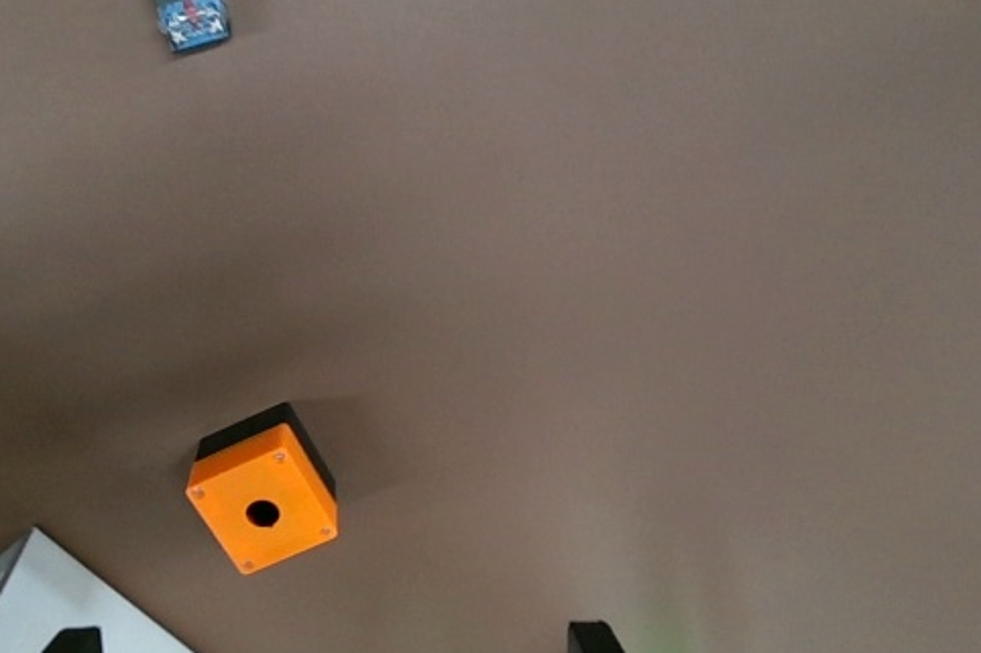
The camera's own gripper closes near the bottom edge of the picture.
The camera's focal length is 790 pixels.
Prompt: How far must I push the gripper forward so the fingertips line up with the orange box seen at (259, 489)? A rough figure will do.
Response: 34 cm

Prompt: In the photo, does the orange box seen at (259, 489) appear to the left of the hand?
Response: yes

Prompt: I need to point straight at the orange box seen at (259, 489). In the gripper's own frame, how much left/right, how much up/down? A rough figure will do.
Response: 7 cm to the left, then 7 cm down

